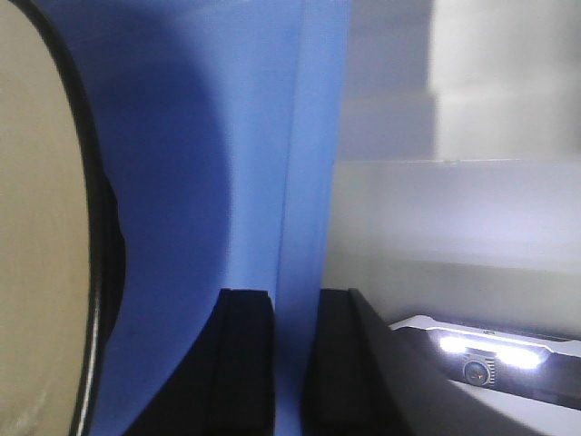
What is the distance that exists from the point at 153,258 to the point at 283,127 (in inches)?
3.61

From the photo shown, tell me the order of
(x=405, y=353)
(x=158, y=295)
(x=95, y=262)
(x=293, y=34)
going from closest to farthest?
1. (x=405, y=353)
2. (x=95, y=262)
3. (x=293, y=34)
4. (x=158, y=295)

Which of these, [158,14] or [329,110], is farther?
[158,14]

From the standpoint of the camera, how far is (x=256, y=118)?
19.0 cm

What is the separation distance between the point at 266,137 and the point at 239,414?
0.133m

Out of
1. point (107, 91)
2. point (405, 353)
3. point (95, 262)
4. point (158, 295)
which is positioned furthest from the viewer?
point (107, 91)

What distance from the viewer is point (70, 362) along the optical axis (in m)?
0.161

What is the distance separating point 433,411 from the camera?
65 mm

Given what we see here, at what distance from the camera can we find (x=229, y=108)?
196mm

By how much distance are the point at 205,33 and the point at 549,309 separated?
909 mm

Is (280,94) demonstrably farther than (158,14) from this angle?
No

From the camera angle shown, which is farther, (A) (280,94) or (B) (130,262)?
(B) (130,262)

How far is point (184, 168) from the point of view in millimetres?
210

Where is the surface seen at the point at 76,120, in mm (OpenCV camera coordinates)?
(-59, -23, 125)

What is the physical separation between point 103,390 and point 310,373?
16.0 centimetres

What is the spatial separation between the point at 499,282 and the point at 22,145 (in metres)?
0.861

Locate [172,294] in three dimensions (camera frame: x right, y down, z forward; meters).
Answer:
(-0.054, 0.041, 0.208)

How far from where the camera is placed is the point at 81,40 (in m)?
0.257

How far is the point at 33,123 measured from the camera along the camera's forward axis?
18.0cm

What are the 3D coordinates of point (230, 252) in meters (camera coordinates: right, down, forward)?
(-0.026, 0.021, 0.195)

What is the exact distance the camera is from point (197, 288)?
200mm

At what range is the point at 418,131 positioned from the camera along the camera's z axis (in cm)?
21.4

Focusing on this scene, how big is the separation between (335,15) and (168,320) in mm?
154
